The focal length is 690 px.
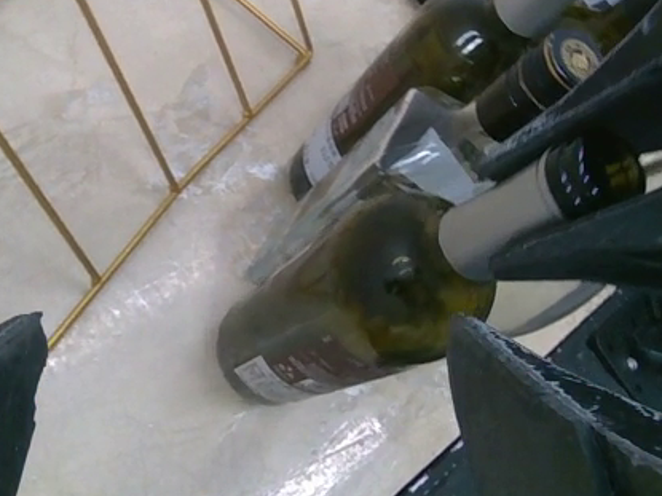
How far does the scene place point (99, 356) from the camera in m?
0.42

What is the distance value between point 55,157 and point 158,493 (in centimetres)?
22.6

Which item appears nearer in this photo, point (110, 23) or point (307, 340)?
point (307, 340)

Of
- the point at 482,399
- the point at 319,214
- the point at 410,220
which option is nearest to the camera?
the point at 482,399

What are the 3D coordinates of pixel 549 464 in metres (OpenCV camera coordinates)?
(0.030, 0.030, 0.097)

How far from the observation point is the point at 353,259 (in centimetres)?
27.8

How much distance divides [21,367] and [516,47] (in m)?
0.29

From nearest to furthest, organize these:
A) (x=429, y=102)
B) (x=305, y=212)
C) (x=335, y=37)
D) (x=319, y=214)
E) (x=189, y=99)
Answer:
1. (x=429, y=102)
2. (x=319, y=214)
3. (x=305, y=212)
4. (x=189, y=99)
5. (x=335, y=37)

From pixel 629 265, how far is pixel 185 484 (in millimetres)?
316

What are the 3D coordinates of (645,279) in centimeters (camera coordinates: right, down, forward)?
(8.5, 0.8, 19.2)

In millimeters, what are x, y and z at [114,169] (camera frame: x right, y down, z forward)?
(-150, -54, 461)

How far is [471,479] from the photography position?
19.69 inches

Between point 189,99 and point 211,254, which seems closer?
point 211,254

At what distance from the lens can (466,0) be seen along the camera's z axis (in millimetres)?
355

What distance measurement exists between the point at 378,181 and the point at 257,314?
0.326 feet

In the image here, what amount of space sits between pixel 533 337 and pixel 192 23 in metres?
0.37

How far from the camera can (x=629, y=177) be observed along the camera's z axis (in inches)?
7.96

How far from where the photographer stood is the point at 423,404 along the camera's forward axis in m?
0.51

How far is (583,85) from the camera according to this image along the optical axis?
0.668 feet

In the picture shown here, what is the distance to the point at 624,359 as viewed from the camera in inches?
23.34

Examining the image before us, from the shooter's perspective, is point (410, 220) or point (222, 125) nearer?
point (410, 220)

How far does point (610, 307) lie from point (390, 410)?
0.788 feet

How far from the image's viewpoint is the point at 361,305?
0.28m
